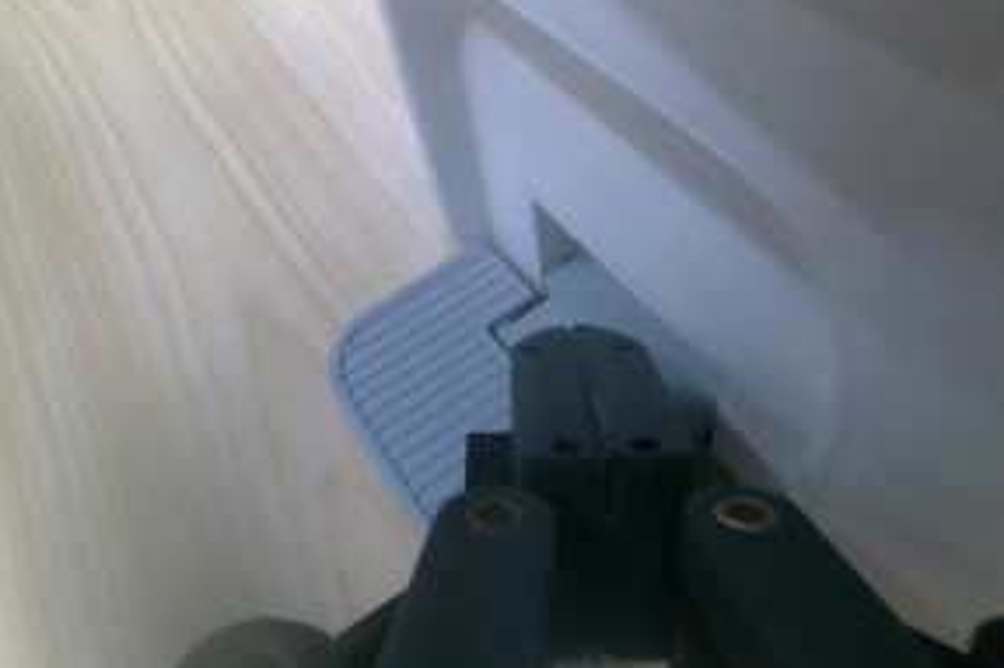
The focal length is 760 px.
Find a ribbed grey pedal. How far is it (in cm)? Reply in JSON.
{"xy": [421, 382], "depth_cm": 13.1}
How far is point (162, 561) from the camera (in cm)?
12.4
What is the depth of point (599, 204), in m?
0.108
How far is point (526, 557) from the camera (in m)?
0.064
